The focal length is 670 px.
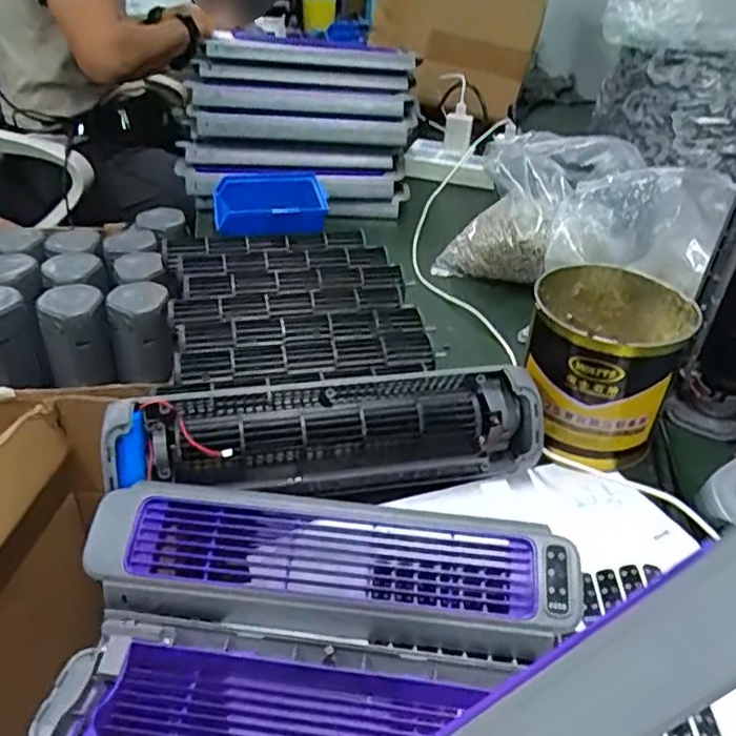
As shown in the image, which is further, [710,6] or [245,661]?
[710,6]

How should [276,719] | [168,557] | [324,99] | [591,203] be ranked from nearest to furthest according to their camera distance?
1. [276,719]
2. [168,557]
3. [591,203]
4. [324,99]

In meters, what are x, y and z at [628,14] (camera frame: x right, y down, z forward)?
(0.320, -0.435, 0.825)

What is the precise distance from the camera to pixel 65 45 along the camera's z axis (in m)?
0.964

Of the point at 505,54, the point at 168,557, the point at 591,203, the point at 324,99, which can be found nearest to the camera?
the point at 168,557

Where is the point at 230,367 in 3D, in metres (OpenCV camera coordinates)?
(-0.113, 0.000, 0.550)

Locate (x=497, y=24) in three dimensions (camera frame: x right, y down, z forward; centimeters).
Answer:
(21.1, -55.9, 109.1)

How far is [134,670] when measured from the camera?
1.205ft

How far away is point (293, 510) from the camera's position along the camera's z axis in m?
0.427

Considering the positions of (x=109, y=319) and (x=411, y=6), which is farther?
(x=411, y=6)

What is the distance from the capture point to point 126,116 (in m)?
1.119

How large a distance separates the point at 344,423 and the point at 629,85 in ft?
2.083

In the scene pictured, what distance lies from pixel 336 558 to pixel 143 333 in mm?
507

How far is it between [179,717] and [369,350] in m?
0.317

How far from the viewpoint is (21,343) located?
80.5 centimetres

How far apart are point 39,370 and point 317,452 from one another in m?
0.506

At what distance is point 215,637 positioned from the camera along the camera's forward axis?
15.04 inches

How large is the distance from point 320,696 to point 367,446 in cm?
18.1

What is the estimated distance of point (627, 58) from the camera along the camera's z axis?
83.6 centimetres

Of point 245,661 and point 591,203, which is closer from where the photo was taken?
point 245,661

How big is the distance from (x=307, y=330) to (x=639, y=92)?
55.0cm

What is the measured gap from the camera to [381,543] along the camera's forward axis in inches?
16.39

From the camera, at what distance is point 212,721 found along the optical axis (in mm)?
354
